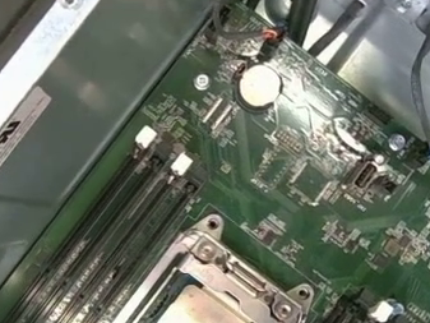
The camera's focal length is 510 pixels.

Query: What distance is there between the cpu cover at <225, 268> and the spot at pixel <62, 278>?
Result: 7.8 centimetres
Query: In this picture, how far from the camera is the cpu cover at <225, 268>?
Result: 23.9 centimetres
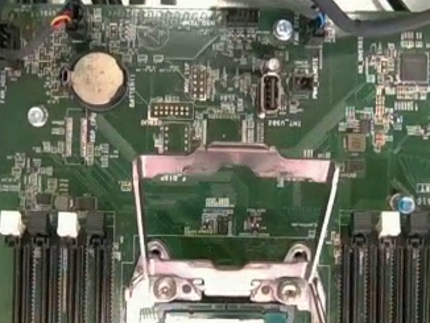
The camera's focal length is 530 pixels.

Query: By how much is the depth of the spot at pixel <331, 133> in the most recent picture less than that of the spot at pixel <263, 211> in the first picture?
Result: 4.6 centimetres
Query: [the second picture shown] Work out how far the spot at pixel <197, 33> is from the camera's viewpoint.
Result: 20.3 centimetres
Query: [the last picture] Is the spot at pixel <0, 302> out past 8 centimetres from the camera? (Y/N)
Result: Y
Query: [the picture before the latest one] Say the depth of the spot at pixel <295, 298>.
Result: 24.4 centimetres
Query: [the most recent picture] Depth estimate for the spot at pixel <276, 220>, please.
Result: 20.2 centimetres
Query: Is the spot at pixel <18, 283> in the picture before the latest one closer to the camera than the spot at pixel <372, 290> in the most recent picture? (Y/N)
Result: N
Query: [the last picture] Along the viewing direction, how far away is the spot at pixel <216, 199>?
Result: 20.2 centimetres
